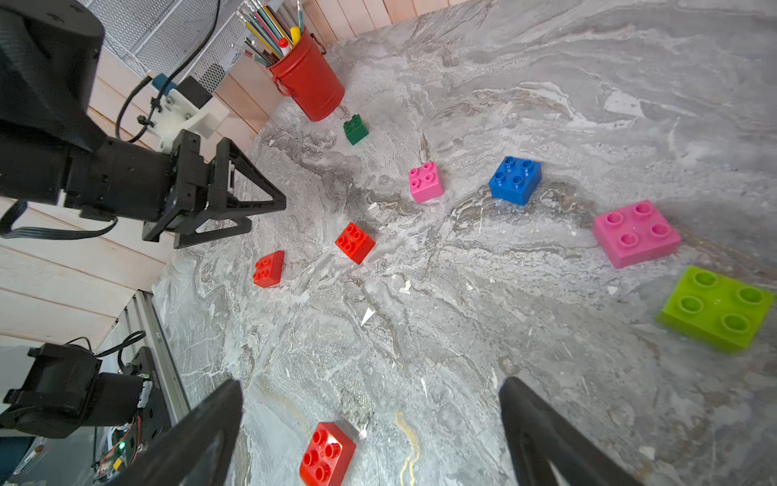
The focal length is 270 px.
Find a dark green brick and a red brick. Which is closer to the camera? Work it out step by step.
Dark green brick: at (355, 128), depth ≈ 42.3 cm
Red brick: at (327, 454), depth ≈ 22.2 cm
Depths: 22.2 < 42.3
Closer to the camera: red brick
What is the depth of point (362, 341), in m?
0.276
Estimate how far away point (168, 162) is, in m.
0.223
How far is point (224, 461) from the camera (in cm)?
8.4
